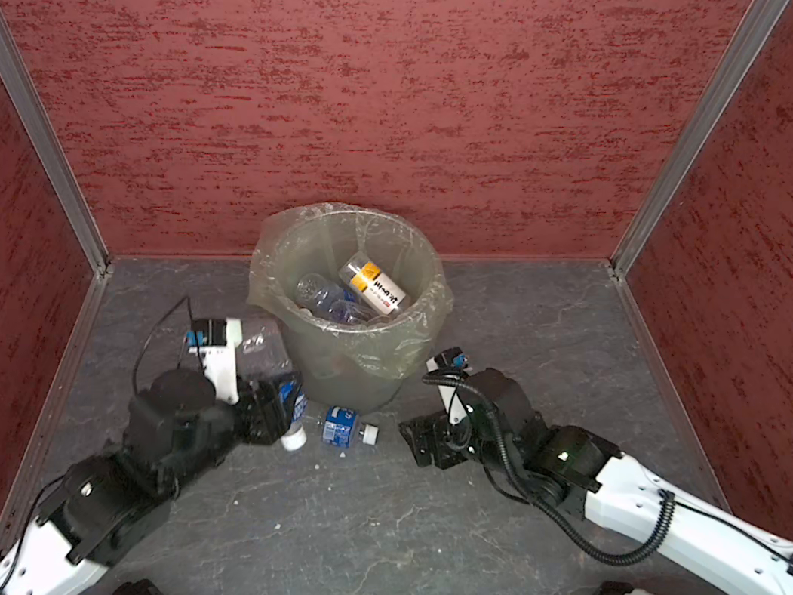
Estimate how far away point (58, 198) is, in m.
1.110
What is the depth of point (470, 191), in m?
1.118
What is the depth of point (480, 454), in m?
0.653
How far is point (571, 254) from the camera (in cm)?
126.5
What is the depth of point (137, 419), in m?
0.474
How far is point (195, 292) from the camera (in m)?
1.184
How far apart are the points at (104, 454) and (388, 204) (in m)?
0.804
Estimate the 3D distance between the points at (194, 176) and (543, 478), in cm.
86.2
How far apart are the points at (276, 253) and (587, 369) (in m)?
0.649
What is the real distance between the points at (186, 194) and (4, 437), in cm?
56.2
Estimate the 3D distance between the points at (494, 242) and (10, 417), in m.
1.023
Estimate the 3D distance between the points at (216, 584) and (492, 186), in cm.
87.9
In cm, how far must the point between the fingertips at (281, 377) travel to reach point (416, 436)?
19.1
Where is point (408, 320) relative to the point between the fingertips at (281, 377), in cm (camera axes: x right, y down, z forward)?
17.1, -6.9, 8.5
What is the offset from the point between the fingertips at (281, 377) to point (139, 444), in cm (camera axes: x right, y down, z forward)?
-10.5, 3.6, -19.8
